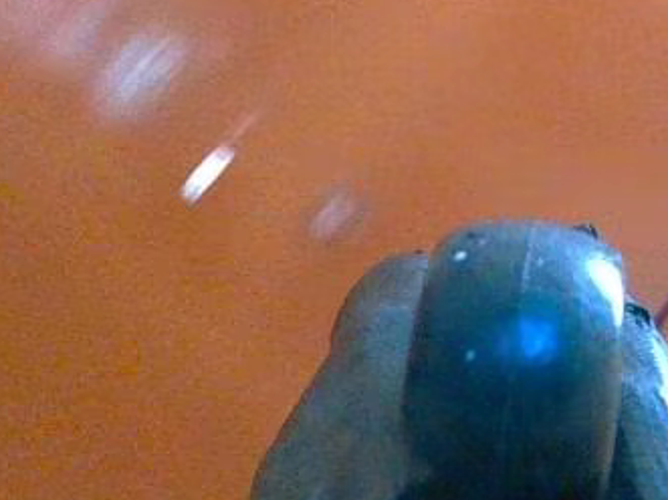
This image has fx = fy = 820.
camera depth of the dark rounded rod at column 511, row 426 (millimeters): 58
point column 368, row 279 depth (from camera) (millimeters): 89
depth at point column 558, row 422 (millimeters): 58
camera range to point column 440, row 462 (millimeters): 60
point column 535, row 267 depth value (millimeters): 60
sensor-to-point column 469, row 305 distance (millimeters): 60
